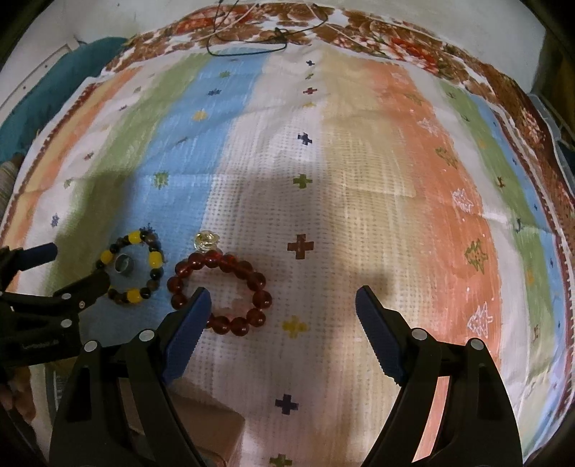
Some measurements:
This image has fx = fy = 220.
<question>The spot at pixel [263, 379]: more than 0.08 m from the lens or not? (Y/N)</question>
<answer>Y</answer>
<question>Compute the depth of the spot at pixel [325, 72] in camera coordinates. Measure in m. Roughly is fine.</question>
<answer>0.29 m</answer>
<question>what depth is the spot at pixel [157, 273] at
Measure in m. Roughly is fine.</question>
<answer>0.15 m</answer>
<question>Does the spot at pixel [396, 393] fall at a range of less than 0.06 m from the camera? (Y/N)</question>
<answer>N</answer>
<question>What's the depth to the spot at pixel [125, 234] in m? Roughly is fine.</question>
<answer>0.17 m</answer>
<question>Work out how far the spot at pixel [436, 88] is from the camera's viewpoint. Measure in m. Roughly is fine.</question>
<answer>0.32 m</answer>
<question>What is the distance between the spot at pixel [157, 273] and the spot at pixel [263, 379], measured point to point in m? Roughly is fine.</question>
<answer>0.11 m</answer>
